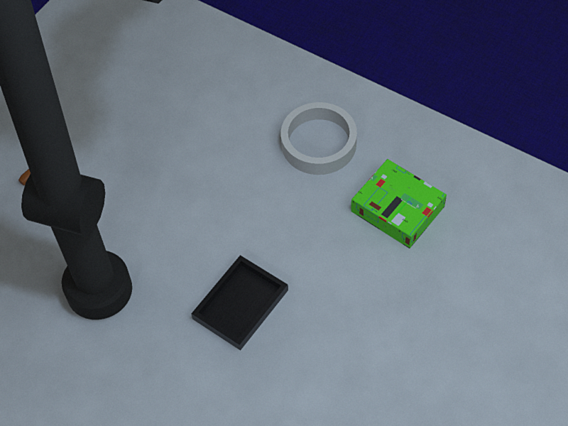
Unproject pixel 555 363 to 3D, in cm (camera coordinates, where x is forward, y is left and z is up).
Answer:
(114.8, -29.7, -16.4)

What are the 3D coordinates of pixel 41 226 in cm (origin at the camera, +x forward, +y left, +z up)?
(126.4, 29.2, -1.7)

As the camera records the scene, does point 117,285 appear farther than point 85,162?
No

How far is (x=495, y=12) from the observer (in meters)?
2.282

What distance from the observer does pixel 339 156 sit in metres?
1.274

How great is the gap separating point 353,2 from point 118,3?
95.7 cm

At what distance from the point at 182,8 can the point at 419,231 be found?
478mm

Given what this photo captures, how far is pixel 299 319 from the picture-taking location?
118.7cm

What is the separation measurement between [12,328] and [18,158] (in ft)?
0.777

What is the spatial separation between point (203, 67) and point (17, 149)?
263mm

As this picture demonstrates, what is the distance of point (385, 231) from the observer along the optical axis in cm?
123.8

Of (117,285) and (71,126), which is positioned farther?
(71,126)

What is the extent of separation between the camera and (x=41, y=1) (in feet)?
7.702

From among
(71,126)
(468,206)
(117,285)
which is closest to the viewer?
(117,285)

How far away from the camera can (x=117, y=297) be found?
117.4 centimetres

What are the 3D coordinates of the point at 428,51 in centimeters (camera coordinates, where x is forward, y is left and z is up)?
(223.1, -30.7, 34.3)

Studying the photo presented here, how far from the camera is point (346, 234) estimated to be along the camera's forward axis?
124.4 cm

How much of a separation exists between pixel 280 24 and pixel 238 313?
3.986ft

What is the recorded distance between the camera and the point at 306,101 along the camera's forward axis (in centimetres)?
135.1

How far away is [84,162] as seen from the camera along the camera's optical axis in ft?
4.306

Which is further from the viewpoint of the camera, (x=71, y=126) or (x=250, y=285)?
(x=71, y=126)

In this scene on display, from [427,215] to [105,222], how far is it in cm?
38.4

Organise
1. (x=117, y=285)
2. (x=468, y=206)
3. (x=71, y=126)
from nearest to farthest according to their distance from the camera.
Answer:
1. (x=117, y=285)
2. (x=468, y=206)
3. (x=71, y=126)
